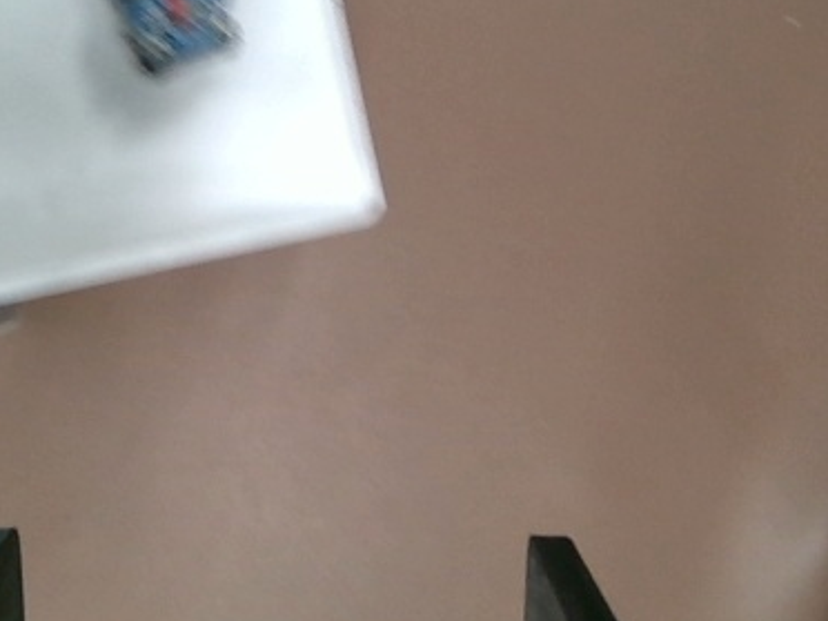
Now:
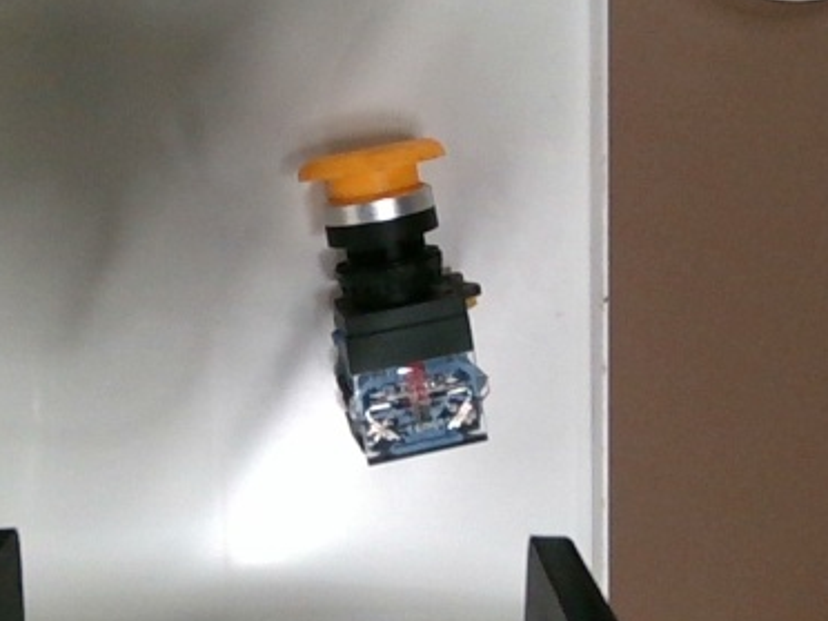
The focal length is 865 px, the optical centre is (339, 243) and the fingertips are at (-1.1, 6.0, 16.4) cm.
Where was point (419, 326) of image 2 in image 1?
out of view
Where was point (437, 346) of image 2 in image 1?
out of view
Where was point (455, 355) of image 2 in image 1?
out of view
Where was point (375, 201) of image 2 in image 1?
out of view
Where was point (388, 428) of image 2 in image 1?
[162, 40]
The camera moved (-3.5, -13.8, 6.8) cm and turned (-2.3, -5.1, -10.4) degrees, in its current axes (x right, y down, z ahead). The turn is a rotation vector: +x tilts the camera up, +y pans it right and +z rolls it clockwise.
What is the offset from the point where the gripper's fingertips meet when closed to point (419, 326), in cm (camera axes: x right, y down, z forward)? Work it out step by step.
In image 1: out of view, so can't triangulate
Depth ≈ 21.9 cm
Right of the camera = (x - centre x) * depth / focal length = (419 - 339) * 21.9 / 865 = 2.0 cm
Down from the camera = (y - centre y) * depth / focal length = (326 - 243) * 21.9 / 865 = 2.1 cm
From the fingertips = (right, down, depth) - fingertips = (2.0, 2.1, 21.9) - (-1.1, 6.0, 16.4) = (3.1, -3.9, 5.5) cm
Between the fingers? no
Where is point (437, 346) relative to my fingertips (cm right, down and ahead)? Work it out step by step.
In image 1: out of view, so can't triangulate
Depth ≈ 22.0 cm
Right of the camera = (x - centre x) * depth / focal length = (437 - 339) * 22.0 / 865 = 2.5 cm
Down from the camera = (y - centre y) * depth / focal length = (346 - 243) * 22.0 / 865 = 2.6 cm
From the fingertips = (right, down, depth) - fingertips = (2.5, 2.6, 22.0) - (-1.1, 6.0, 16.4) = (3.6, -3.4, 5.6) cm
Between the fingers? no
